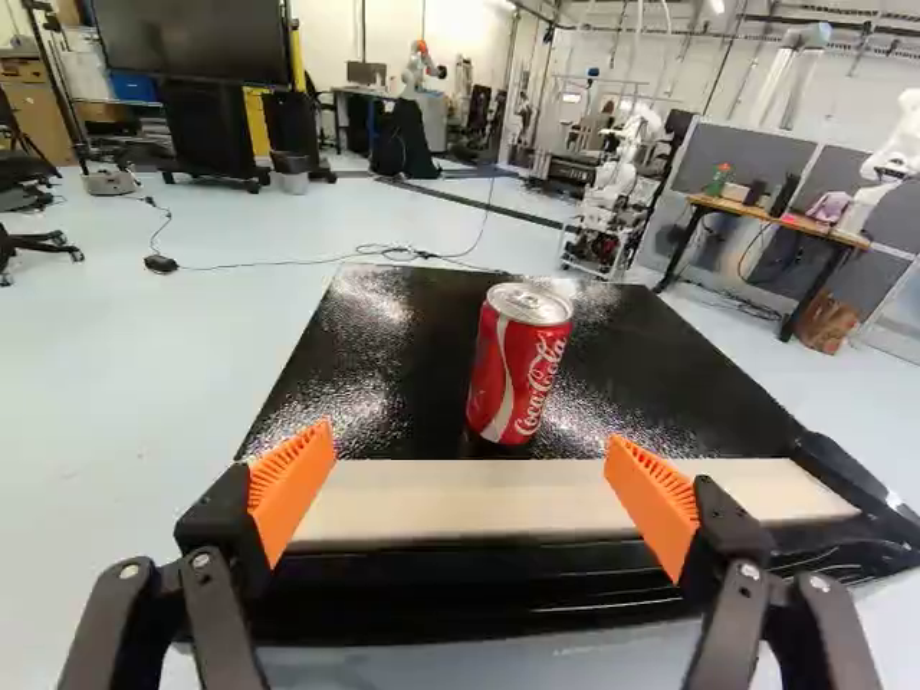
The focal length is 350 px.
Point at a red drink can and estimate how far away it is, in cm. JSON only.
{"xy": [518, 368], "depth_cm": 21.1}
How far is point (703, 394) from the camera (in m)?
0.340
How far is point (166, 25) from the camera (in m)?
2.597
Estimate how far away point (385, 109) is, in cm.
546.1
